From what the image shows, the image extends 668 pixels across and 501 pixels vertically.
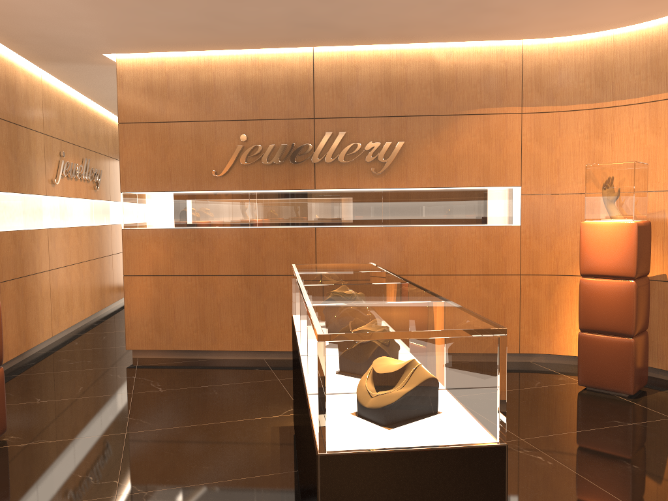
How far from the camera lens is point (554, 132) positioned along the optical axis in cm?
588

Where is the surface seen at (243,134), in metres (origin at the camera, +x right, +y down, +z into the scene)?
(-0.97, -1.24, 6.18)

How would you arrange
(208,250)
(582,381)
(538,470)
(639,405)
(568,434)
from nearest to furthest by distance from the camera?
(538,470)
(568,434)
(639,405)
(582,381)
(208,250)

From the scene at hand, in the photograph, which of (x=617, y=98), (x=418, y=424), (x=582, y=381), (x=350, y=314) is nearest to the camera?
(x=418, y=424)

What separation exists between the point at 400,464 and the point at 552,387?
389 cm

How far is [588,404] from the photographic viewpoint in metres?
4.76

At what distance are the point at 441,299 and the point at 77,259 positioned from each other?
22.9ft

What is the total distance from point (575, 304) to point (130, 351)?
4.99m

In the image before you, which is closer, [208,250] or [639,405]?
[639,405]

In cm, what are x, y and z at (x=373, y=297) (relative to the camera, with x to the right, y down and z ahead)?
(17, 20, 253)

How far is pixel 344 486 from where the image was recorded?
5.88ft

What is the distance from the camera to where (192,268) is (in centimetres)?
632

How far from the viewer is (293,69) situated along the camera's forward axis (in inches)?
240

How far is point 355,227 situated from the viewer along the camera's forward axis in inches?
242

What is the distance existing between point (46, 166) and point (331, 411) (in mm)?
6553

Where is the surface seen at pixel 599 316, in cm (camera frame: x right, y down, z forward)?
(229, 57, 500)

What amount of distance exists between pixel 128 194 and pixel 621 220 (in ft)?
16.1

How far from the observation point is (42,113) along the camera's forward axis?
7.00 metres

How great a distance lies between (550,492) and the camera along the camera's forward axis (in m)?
3.27

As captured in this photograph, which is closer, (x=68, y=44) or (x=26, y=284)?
(x=68, y=44)

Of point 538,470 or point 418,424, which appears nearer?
point 418,424

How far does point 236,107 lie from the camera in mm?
6169

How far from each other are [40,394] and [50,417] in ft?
2.25
